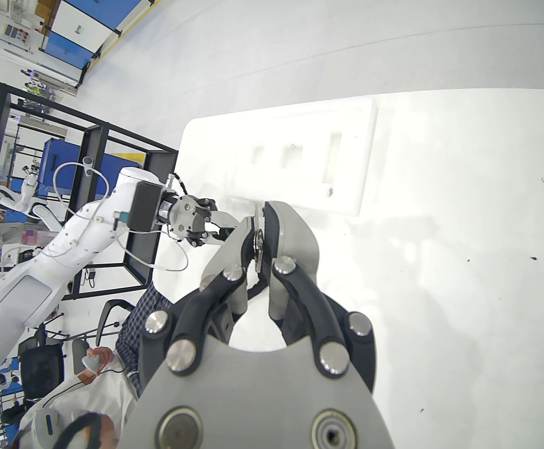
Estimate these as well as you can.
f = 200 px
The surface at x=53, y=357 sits 170.7 cm from the camera.
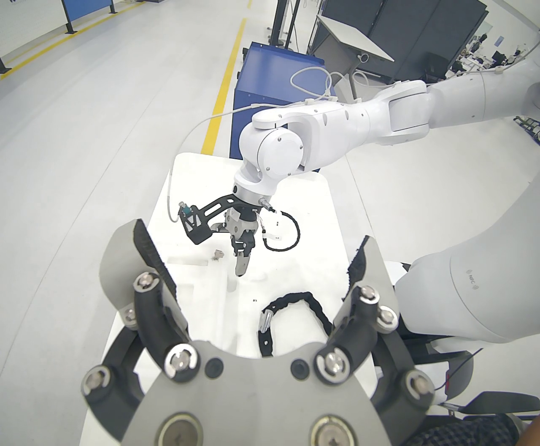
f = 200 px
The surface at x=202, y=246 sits 52.1 cm from the camera.
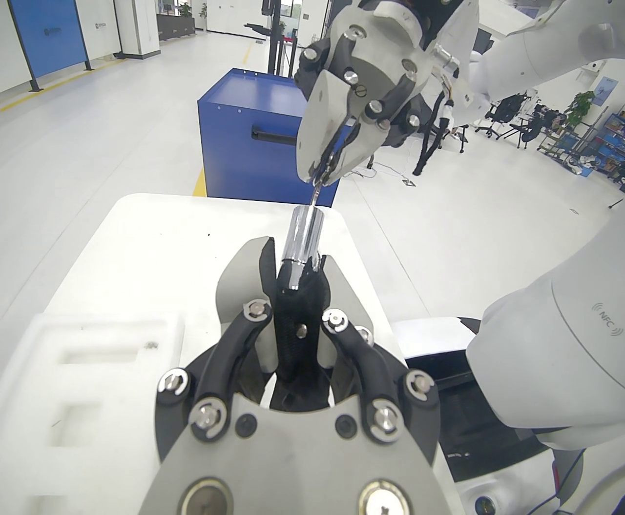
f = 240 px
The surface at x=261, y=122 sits 59.1 cm from the camera.
